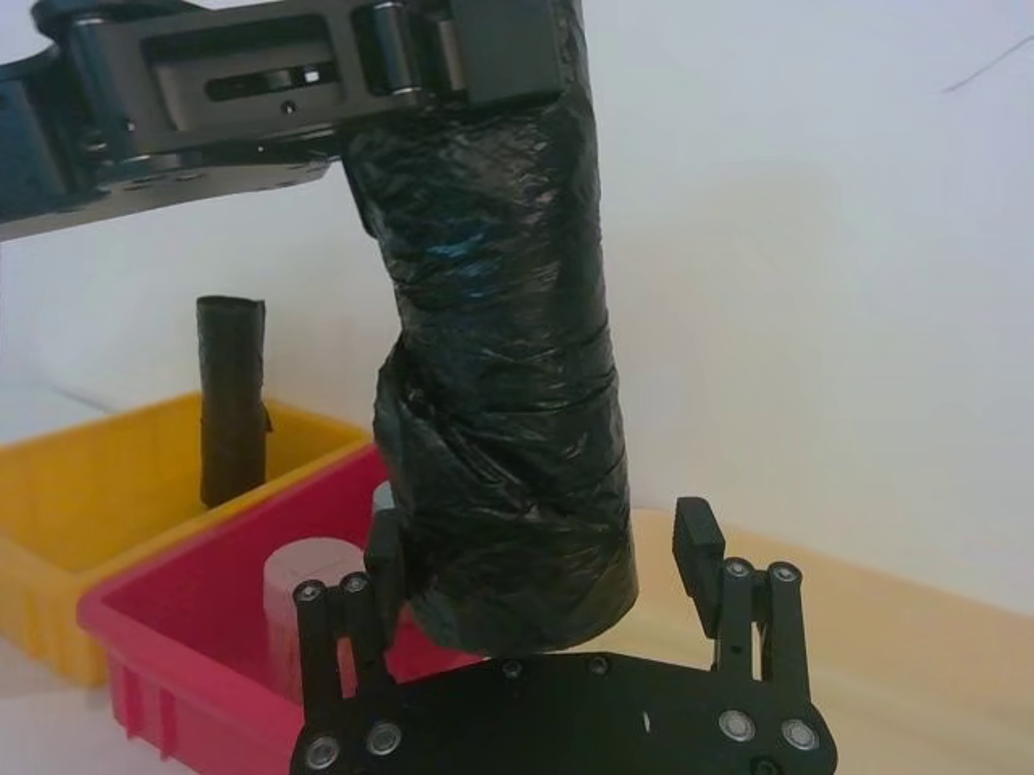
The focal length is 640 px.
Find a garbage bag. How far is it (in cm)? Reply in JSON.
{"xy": [501, 436], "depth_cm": 14.0}
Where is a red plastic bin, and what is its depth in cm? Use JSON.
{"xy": [178, 622], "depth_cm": 33.7}
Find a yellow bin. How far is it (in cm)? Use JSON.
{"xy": [99, 496], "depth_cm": 47.5}
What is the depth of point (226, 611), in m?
0.369
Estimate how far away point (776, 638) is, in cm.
13.3
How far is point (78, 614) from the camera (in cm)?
28.7
